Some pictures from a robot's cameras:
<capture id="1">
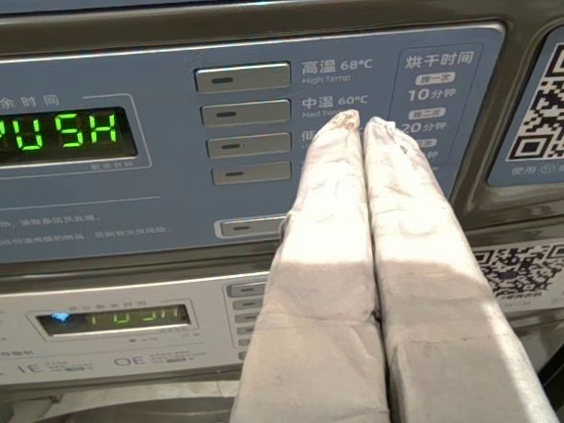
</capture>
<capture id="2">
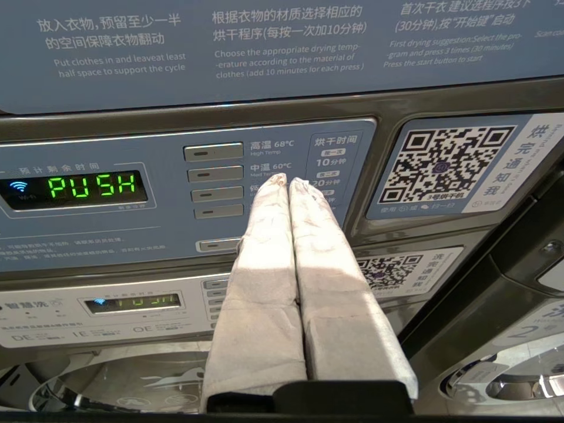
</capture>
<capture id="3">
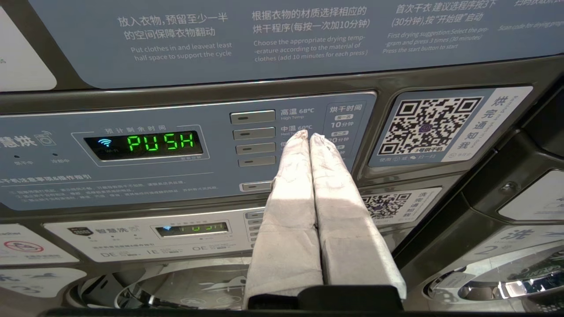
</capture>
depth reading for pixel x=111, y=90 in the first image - 0.182 meters
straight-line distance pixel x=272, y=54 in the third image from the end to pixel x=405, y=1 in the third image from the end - 0.040 meters
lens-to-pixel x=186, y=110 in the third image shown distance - 0.171 meters
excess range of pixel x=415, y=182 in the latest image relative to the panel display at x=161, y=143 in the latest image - 0.105 meters
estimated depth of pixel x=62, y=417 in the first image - 0.546 meters
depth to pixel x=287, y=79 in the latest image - 0.166 meters
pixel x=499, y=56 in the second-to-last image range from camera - 0.177 meters
